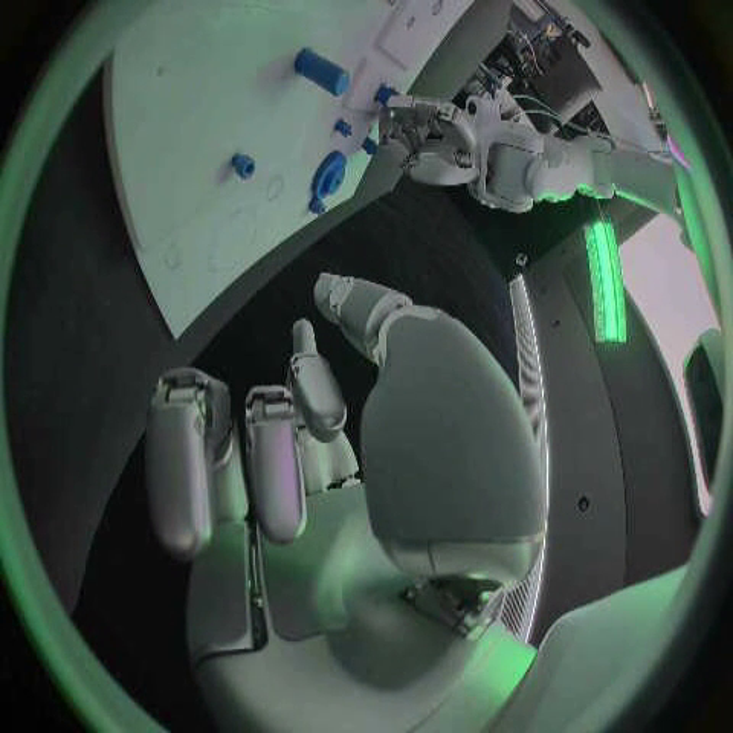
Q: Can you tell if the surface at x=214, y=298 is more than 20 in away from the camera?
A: No.
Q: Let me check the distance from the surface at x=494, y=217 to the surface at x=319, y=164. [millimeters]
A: Approx. 2933 mm.
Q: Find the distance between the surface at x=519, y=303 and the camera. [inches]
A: Approx. 80.6 in.
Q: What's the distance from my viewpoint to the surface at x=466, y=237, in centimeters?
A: Approx. 196.3 cm.
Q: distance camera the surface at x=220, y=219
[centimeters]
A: Approx. 13.3 cm.
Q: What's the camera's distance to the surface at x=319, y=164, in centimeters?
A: Approx. 20.7 cm.
